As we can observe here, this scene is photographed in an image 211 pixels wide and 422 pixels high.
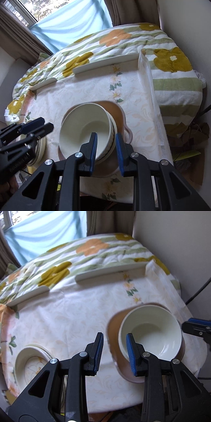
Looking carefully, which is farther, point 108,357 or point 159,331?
point 108,357

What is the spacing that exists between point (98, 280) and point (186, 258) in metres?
0.66

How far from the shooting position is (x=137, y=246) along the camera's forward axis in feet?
2.28

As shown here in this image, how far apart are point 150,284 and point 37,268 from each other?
944 millimetres

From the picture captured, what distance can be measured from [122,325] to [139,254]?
2.450 ft

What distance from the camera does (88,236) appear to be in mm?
819

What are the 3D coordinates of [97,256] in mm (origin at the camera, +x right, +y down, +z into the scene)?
(-71, -459, 661)

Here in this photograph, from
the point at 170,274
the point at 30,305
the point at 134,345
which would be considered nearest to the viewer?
the point at 134,345

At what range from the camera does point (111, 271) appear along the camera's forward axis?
0.30 m

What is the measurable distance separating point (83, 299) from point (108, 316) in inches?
3.59

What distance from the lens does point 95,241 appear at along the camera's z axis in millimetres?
746

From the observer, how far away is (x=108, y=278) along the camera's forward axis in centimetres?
31.2

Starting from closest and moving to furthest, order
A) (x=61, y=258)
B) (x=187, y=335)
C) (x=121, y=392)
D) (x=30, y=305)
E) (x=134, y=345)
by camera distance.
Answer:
1. (x=134, y=345)
2. (x=121, y=392)
3. (x=187, y=335)
4. (x=30, y=305)
5. (x=61, y=258)

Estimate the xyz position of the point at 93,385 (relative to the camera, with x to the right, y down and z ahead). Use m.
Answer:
(-0.031, 0.160, 0.190)

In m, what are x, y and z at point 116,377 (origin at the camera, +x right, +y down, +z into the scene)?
(0.023, 0.140, 0.195)

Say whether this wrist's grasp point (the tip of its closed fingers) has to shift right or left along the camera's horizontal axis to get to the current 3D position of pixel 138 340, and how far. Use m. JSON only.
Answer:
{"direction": "right", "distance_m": 0.056}

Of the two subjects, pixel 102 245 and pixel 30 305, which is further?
pixel 102 245

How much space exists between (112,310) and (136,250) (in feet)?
2.35

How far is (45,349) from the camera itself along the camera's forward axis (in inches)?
7.94

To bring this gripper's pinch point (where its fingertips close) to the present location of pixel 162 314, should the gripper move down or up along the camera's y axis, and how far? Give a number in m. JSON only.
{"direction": "up", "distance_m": 0.031}

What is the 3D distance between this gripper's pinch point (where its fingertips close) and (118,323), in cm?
5.7

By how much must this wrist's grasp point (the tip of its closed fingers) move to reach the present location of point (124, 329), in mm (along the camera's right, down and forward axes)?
(21, -4, 40)

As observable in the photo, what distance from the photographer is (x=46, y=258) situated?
2.381 ft

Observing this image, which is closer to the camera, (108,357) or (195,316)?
(108,357)

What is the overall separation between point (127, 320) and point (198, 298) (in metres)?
0.69

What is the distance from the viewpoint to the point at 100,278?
1.022 feet

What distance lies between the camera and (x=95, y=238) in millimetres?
759
